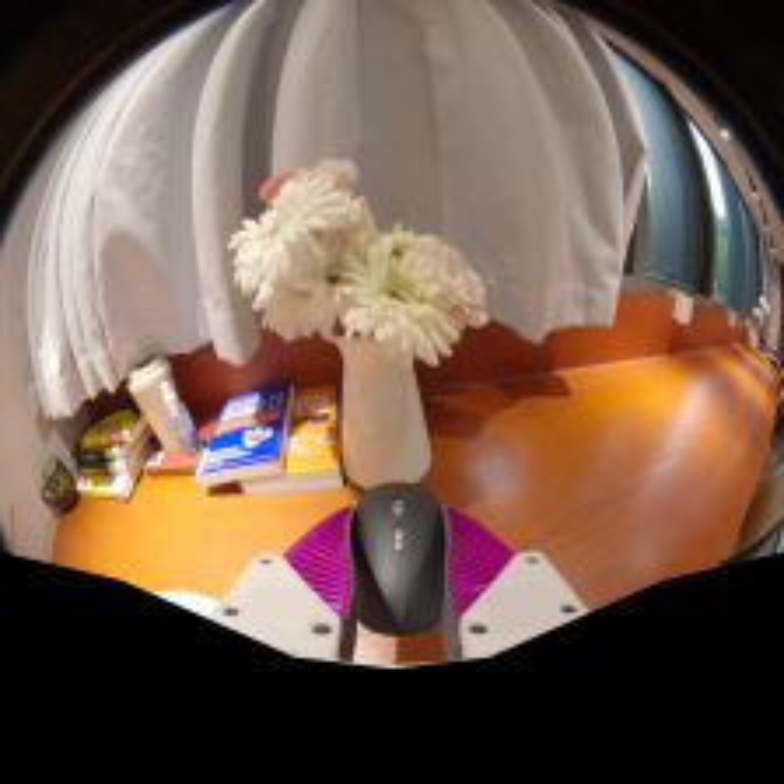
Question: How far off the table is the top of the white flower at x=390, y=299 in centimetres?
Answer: 29.9

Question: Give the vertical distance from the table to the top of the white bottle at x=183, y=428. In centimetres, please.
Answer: 14.8

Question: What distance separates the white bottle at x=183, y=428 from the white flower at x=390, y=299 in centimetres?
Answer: 39.3

